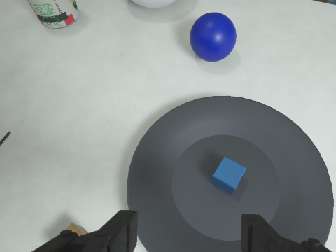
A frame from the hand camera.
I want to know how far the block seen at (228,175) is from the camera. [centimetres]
Looks like 23.3 centimetres.
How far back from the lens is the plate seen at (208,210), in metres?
Depth: 0.243 metres.
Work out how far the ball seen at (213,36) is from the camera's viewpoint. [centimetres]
About 30.0 centimetres from the camera.
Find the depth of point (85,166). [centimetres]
Maybe 28.8 centimetres.
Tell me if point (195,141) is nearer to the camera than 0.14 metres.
No.
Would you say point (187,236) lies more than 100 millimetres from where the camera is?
Yes.
